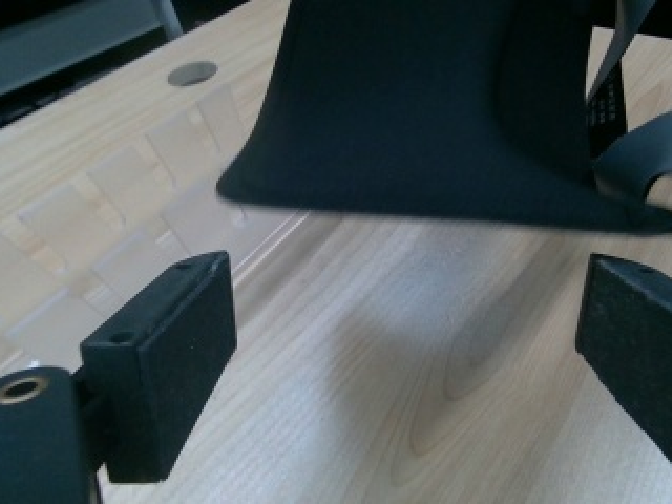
- Which sits in front relative to the camera, pixel column 127, row 328 or pixel column 328, row 290? Reply in plain English.
- I'd say pixel column 127, row 328.
- Would pixel column 206, row 456 be more than 48 centimeters from the camera in this shot?
- No
- How far from the camera would you say pixel column 129, row 280 is? Measure in centimeters. Reply in plain English.
- It's roughly 21.7 centimeters from the lens.
